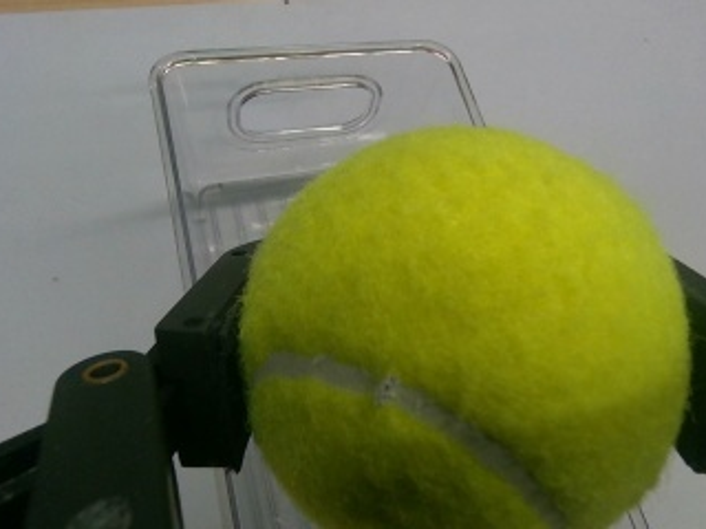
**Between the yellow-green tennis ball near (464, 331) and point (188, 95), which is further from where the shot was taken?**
Point (188, 95).

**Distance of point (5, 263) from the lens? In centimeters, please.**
20.0cm.

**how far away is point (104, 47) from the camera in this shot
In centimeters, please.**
24.4cm.

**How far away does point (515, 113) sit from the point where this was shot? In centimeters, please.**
26.2cm.

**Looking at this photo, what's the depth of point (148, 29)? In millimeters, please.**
251mm.

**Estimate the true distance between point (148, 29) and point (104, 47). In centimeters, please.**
2.3cm.

